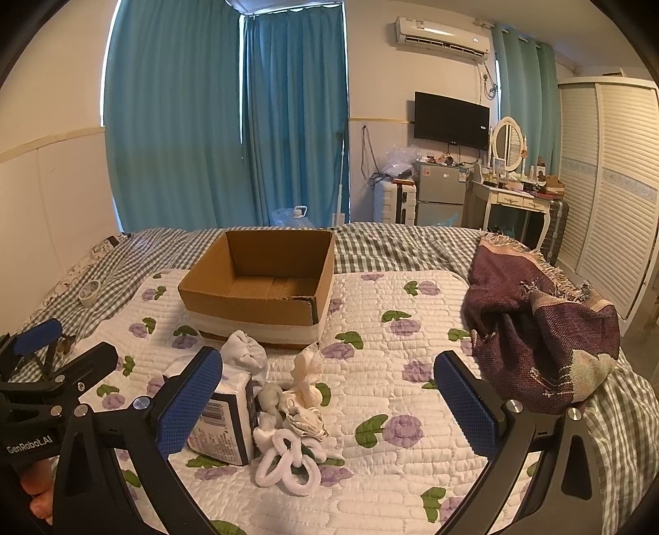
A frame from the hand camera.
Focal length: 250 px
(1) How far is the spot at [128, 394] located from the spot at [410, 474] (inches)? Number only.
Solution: 16.2
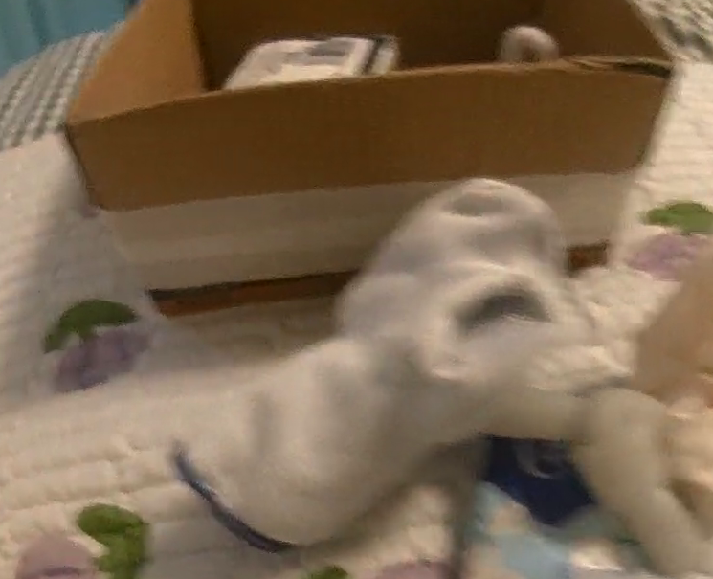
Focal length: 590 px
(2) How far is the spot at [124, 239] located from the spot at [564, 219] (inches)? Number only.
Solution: 6.8
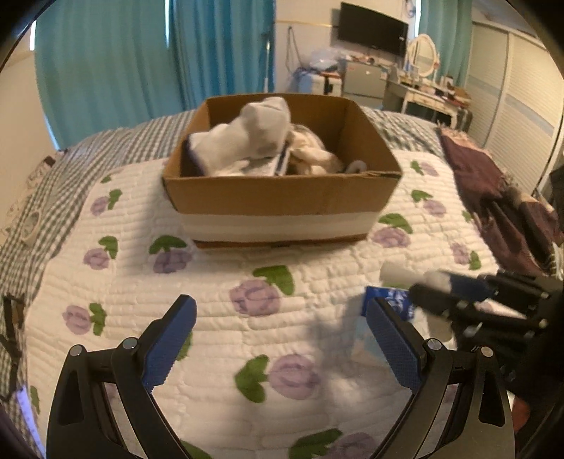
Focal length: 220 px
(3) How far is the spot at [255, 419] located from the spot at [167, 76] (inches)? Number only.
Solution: 82.1
